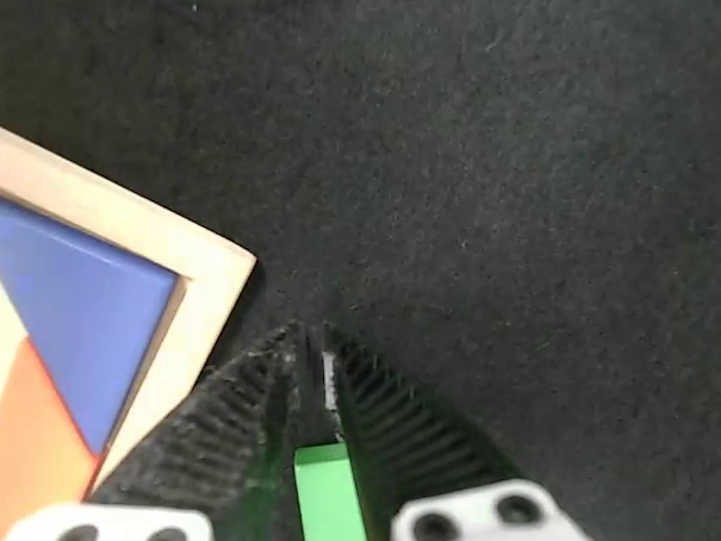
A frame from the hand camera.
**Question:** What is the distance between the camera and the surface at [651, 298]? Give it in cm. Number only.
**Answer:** 13.7

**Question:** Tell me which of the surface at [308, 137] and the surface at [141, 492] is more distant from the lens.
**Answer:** surface at [308, 137]

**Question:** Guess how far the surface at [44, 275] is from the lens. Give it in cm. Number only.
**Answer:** 11.9

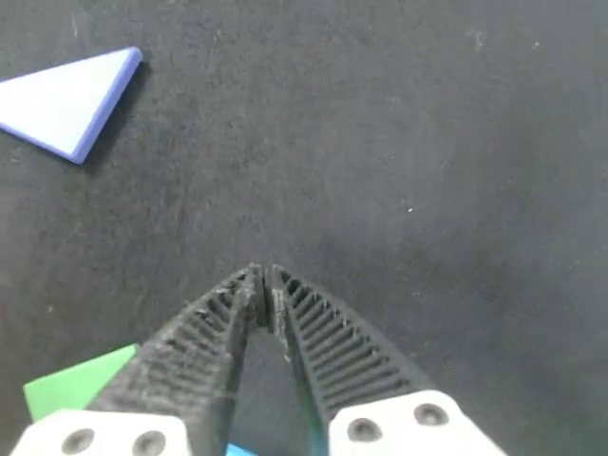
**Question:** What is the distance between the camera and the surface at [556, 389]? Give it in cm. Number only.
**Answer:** 16.6

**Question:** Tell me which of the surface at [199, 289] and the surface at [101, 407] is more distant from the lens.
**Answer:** surface at [199, 289]

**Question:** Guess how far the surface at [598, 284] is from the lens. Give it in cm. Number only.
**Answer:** 17.4

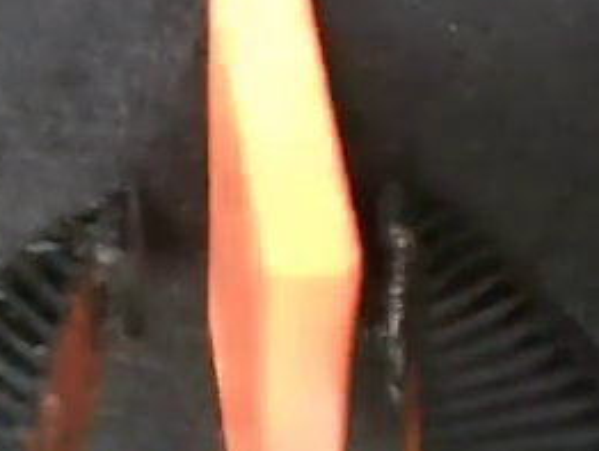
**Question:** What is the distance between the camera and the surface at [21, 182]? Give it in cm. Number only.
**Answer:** 11.6

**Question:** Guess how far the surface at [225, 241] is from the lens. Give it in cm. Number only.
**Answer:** 10.5

